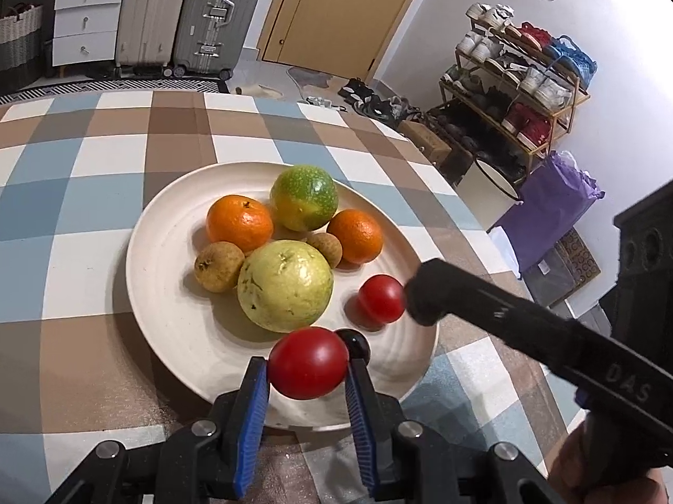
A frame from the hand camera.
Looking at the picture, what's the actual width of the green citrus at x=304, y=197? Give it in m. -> 0.054 m
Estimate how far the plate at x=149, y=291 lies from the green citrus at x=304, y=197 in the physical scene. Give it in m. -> 0.130 m
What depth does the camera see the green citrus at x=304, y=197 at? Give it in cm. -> 23.6 cm
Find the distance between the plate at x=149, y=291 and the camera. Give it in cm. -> 18.5 cm
